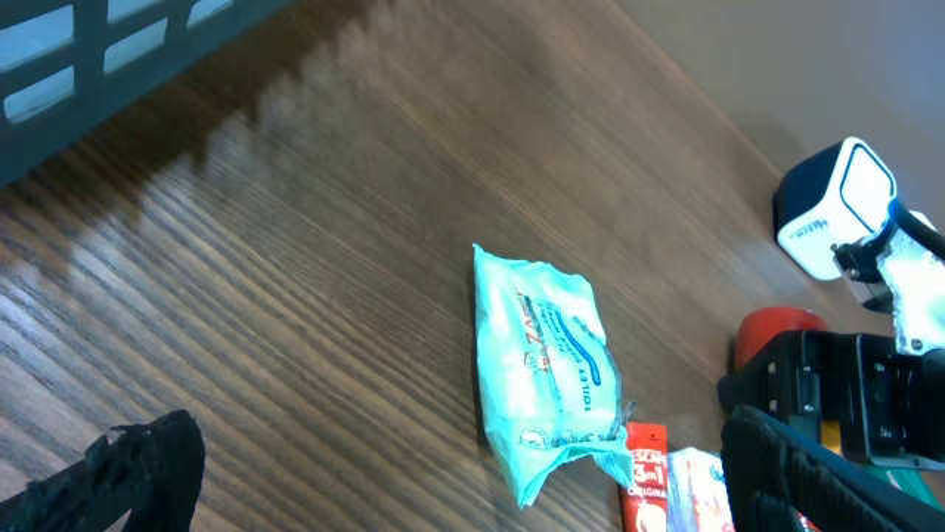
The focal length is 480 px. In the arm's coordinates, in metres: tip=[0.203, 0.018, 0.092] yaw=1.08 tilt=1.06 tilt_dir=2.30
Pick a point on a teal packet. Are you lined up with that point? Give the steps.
Teal packet: pixel (555, 415)
Where the gripper would land if it went straight down: (315, 478)
Gap right in the picture ≈ 0.085 m
Gap up in the picture ≈ 0.025 m
Picture right, in the arm's axes = (cos(yaw), sin(yaw)) = (cos(1.08), sin(1.08)) = (0.471, 0.882)
Picture up, in the arm's axes = (-sin(yaw), cos(yaw)) = (-0.882, 0.471)
Move = gap right × picture right + gap up × picture up = 0.085 × (0.471, 0.882) + 0.025 × (-0.882, 0.471) = (0.018, 0.087) m
Target = tip + move = (0.203, 0.018) + (0.018, 0.087) = (0.221, 0.105) m
Distance to move = √(0.018² + 0.087²) = 0.089 m
Lined up (within 0.02 m)? 0.089 ≥ 0.02, so no
